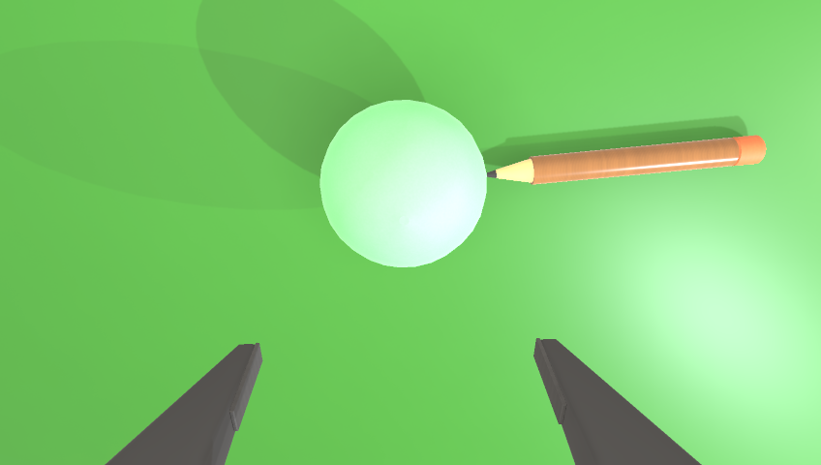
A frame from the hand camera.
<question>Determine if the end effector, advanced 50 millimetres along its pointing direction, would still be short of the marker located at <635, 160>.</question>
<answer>Yep</answer>
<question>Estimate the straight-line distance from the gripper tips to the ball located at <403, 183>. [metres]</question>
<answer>0.056 metres</answer>
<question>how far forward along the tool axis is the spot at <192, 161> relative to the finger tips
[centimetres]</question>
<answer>11.0 centimetres</answer>
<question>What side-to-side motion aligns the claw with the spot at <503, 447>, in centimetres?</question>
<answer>Right by 6.8 centimetres</answer>
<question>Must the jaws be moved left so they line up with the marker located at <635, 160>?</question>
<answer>Nope</answer>
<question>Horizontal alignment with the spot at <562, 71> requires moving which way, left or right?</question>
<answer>Right</answer>
